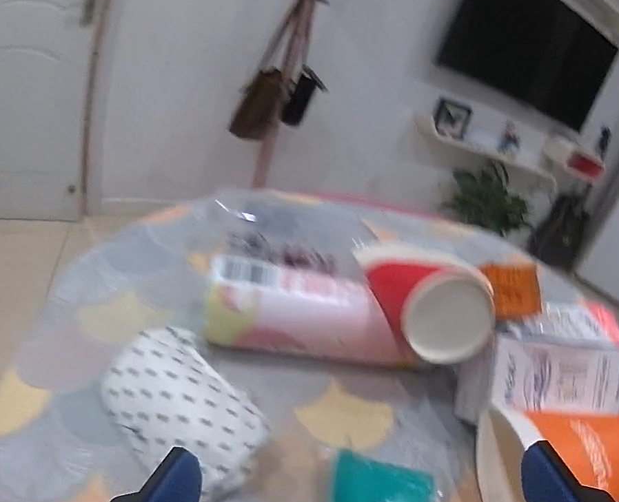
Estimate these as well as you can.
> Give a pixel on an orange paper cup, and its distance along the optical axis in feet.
column 591, row 465, 0.5 feet
